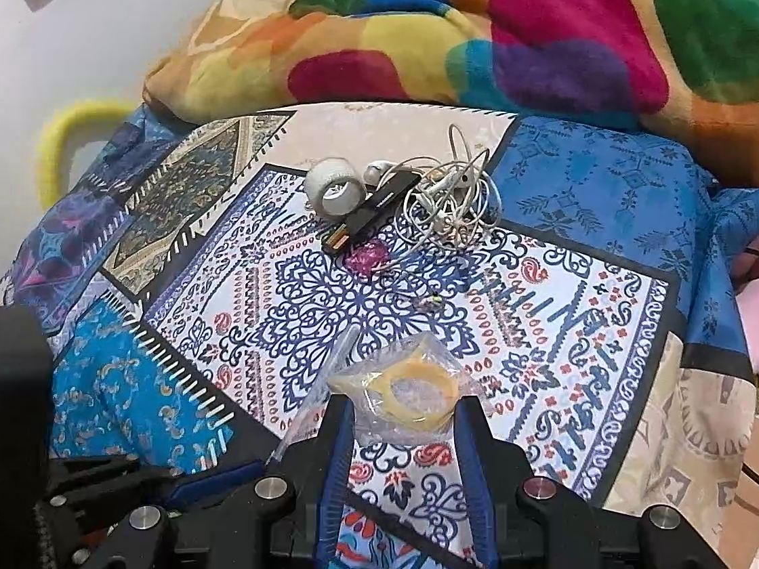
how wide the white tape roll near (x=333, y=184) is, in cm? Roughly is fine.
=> I'd estimate 4 cm.
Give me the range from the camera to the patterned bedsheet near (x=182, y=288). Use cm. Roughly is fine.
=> Estimated at 30 cm.
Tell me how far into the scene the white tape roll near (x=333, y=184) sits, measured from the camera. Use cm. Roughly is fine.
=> 26 cm, roughly.
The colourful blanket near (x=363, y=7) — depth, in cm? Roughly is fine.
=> I'd estimate 44 cm.
